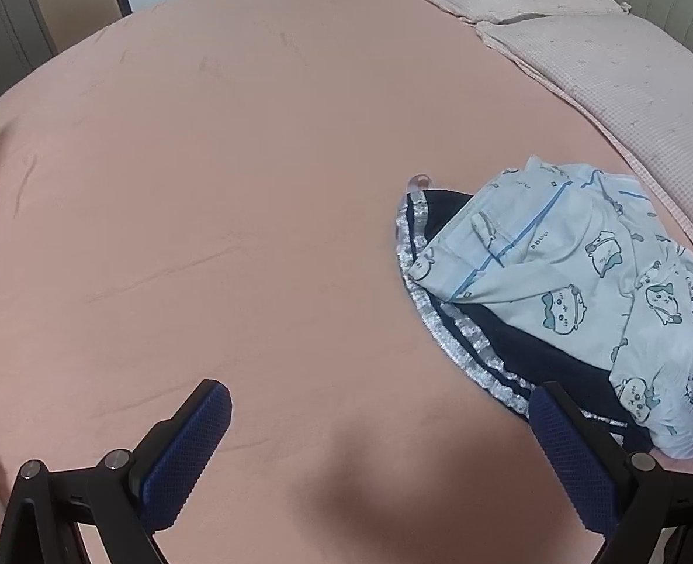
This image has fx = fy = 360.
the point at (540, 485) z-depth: 0.183 metres
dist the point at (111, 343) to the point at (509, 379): 0.305 metres
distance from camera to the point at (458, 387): 0.225 metres
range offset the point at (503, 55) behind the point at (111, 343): 0.180 metres
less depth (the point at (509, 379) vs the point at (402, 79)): the point at (509, 379)
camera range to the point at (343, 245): 0.284 metres
